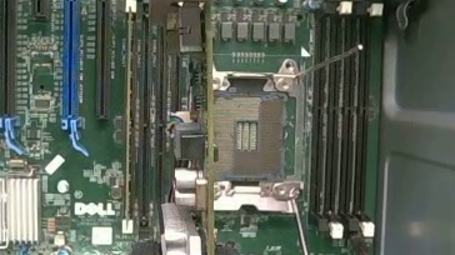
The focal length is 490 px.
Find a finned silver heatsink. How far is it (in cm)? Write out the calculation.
Location: (3, 204)
Endpoints: (4, 178), (4, 244)
Size in pixels = 244 − 178 = 66 px
Real size ≈ 4.3 cm
Distance from the camera = focal length × real size / size in pixels = 490 × 4.3 / 66 = 31.9 cm
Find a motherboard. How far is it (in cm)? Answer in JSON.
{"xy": [55, 104], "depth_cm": 32.2}
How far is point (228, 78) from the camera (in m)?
0.323
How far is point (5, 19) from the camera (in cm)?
31.9
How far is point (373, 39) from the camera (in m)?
0.328
